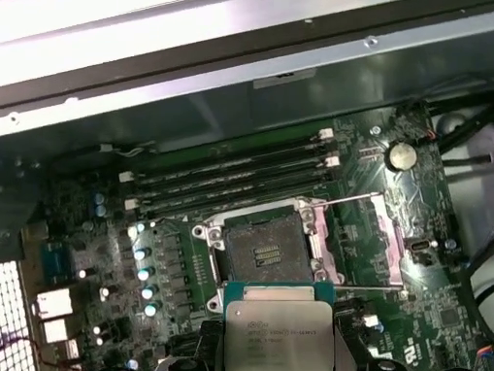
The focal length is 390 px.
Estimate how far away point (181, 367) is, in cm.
10.8
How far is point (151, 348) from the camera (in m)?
0.284
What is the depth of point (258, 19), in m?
0.318
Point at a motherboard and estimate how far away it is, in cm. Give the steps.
Pixel: (339, 212)
Edges: (87, 297), (458, 235)
Size in pixels = sqrt((458 - 87)**2 + (297 - 235)**2) = 376 px
Actual size ~ 28.1 cm
Depth = focal length * actual size / size in pixels = 390 * 28.1 / 376 = 29.1 cm
